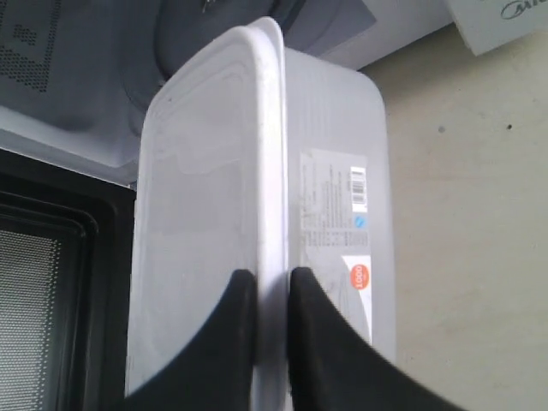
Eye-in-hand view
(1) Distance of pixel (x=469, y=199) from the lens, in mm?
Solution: 262mm
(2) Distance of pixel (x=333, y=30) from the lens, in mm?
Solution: 300mm
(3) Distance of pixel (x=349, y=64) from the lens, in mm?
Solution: 297mm
